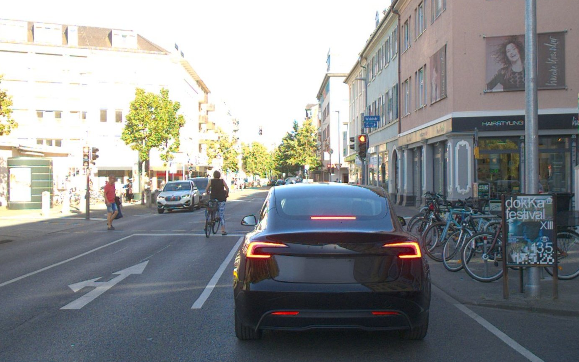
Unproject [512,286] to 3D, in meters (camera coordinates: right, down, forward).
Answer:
(2.82, 1.28, 8.52)

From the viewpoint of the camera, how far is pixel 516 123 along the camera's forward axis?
2633cm

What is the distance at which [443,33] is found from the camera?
2888cm

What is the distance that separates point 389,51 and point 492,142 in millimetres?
16386

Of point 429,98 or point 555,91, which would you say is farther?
point 429,98

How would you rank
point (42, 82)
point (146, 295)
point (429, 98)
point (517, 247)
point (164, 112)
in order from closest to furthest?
point (517, 247) < point (146, 295) < point (429, 98) < point (164, 112) < point (42, 82)

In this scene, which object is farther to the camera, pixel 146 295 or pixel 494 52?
pixel 494 52

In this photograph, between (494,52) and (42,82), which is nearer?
(494,52)

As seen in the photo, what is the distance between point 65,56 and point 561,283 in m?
79.3

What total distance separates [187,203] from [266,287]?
29.3 m

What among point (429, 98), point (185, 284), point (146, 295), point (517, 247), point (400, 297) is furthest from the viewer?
point (429, 98)

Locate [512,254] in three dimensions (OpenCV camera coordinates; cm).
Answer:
(282, 88, 850)

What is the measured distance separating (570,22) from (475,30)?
3.54m

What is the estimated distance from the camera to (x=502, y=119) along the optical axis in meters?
26.5

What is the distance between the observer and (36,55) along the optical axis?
260 feet

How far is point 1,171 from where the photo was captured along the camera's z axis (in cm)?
4237

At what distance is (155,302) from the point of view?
855cm

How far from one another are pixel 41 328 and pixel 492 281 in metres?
6.18

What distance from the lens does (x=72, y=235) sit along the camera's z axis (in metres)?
20.5

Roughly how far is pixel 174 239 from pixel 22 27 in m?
70.3

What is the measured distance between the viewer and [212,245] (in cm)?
1593

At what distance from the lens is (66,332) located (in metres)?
6.90

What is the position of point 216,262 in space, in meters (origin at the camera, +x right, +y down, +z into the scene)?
(-1.34, 1.42, 12.44)
